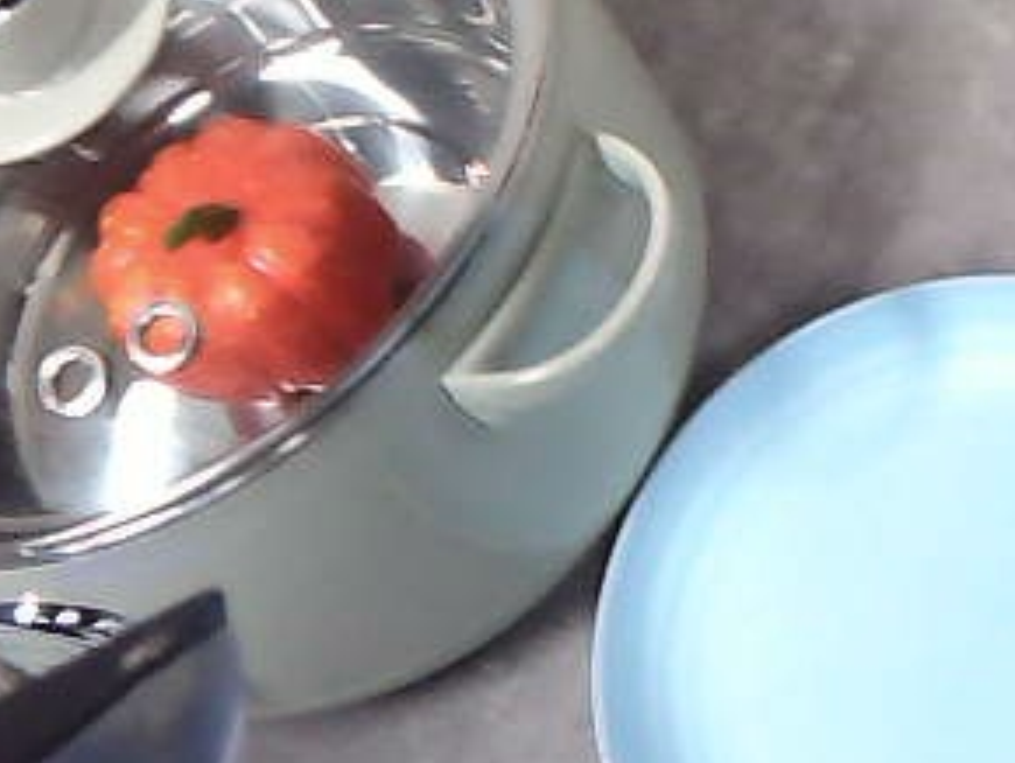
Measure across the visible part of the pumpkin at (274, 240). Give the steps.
Physical size: about 7.7 cm
Opposite edges: (142, 365), (356, 164)
Apparent size = sqrt((356 - 142)^2 + (365 - 164)^2) = 294 px
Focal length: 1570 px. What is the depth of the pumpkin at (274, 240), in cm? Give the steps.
Depth = focal length * physical size / apparent size = 1570 * 7.7 / 294 = 41.1 cm
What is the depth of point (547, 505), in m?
0.405
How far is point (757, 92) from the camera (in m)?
0.520
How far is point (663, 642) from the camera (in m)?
0.424
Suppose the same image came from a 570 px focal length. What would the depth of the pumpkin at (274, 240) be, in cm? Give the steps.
Depth = focal length * physical size / apparent size = 570 * 7.7 / 294 = 14.9 cm
